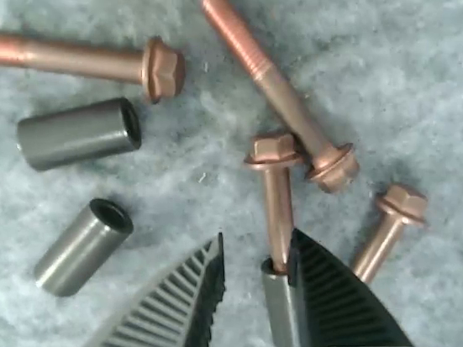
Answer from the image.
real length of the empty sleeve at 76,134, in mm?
Approximately 37 millimeters.
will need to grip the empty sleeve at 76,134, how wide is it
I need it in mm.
Best guess: 16 millimeters.
